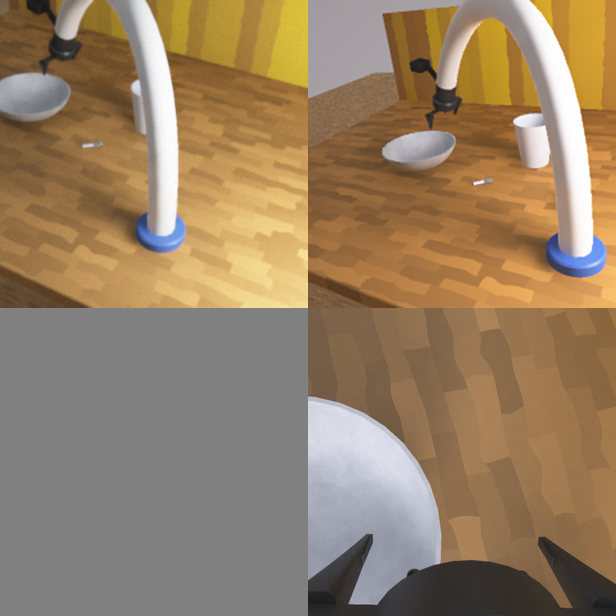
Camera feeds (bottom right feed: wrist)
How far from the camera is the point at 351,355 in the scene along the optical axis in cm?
21.6

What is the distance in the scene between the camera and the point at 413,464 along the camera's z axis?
0.167 meters

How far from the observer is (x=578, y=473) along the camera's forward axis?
24.5 centimetres

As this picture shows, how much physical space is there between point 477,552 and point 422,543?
0.062 m

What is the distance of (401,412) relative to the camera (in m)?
0.219

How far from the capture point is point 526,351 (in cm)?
24.9

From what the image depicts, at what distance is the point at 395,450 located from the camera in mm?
173

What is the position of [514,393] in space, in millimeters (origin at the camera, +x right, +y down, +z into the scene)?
(48, -63, 242)

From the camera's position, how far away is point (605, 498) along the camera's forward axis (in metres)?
0.248

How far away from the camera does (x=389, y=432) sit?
0.165 m

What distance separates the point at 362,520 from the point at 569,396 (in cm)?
21.7

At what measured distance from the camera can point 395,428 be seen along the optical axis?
0.217 m

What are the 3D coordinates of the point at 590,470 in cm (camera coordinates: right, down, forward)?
(11.7, 0.8, 24.8)

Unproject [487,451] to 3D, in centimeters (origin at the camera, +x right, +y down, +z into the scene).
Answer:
(2.2, -0.9, 23.1)
